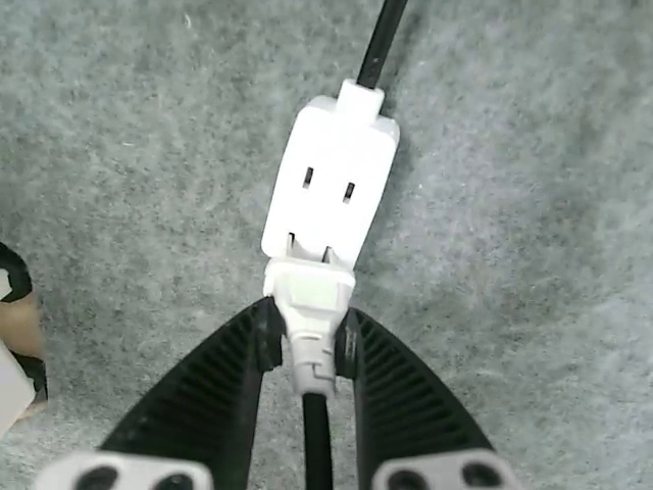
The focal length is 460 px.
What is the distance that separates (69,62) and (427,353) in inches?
5.97

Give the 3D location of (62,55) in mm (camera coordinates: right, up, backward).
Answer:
(-81, 56, -136)

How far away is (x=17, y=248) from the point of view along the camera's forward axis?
0.555ft

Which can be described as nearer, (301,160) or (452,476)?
(452,476)

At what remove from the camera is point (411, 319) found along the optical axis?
6.53 inches

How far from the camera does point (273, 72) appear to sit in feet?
0.432

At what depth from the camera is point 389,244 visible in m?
0.153

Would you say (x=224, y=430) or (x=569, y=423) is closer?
(x=224, y=430)

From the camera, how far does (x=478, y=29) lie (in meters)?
0.121

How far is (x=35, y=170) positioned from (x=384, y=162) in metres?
0.117

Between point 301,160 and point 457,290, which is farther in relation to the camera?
point 457,290

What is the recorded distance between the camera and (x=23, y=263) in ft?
0.565

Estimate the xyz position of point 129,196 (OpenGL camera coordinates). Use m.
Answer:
(-0.069, 0.016, -0.155)

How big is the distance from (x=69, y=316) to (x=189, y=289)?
2.09 inches

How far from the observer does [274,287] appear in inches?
5.21

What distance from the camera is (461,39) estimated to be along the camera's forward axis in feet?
0.401

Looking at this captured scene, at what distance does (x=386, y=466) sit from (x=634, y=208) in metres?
0.112

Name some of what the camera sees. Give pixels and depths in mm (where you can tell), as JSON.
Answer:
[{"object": "white outlet socket", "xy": [332, 174], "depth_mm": 128}, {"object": "white two-prong plug", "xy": [308, 300], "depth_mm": 130}, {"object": "grey bench", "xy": [531, 153], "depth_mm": 134}, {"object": "black cord", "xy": [380, 35]}]
